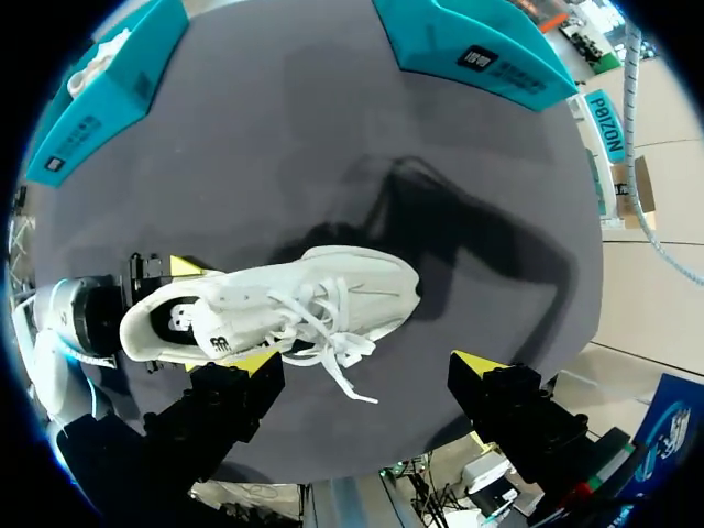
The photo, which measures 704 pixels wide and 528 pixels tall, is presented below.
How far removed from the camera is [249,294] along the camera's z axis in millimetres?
143

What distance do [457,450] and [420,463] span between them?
90.5 centimetres

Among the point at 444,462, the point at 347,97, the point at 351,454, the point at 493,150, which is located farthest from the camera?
the point at 444,462

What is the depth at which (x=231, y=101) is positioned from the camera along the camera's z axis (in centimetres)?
20.4

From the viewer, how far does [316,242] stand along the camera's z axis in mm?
249

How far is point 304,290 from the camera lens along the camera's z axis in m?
0.165

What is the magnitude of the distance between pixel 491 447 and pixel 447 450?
2.018 ft

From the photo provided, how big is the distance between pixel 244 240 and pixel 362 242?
0.439 ft

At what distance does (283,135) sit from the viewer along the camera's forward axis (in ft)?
0.750

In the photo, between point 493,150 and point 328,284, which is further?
point 493,150

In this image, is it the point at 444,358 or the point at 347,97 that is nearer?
the point at 347,97

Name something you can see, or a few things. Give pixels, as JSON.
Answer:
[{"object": "laces", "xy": [331, 331]}]

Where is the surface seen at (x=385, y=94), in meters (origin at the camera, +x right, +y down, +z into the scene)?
(0.025, -0.246, 0.253)

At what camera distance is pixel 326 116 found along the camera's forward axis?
23.8cm

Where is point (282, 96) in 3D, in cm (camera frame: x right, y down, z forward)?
(-11.0, -22.5, 22.1)

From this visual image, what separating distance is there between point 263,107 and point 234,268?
8.12 inches

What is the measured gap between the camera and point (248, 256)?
0.231m

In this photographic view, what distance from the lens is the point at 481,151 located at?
0.964 ft
